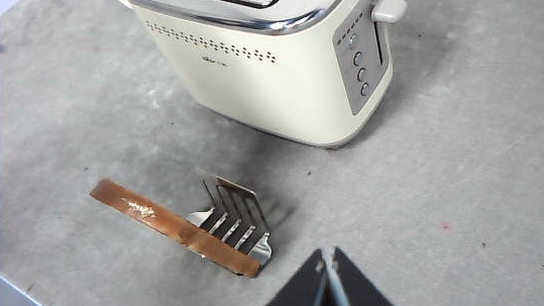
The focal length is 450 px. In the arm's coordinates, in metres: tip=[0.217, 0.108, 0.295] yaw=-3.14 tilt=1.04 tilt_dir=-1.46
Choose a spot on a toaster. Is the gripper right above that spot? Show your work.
Toaster: pixel (269, 22)
Going straight down, the gripper lands: below the picture
Offset right in the picture ≈ -0.067 m
Offset up in the picture ≈ 0.271 m
Picture right, in the arm's axes = (cos(yaw), sin(yaw)) = (cos(-3.14), sin(-3.14)) = (-1.000, -0.002)
Picture up, in the arm's axes = (-sin(yaw), cos(yaw)) = (0.002, -1.000)
Move = offset right × picture right + offset up × picture up = -0.067 × (-1.000, -0.002) + 0.271 × (0.002, -1.000) = (0.068, -0.271) m
Goal = tip + move = (0.217, 0.108) + (0.068, -0.271) = (0.285, -0.163) m
Length of the move = √(0.068² + (-0.271)²) = 0.279 m
Lined up (within 0.02 m)? 0.279 ≥ 0.02, so no
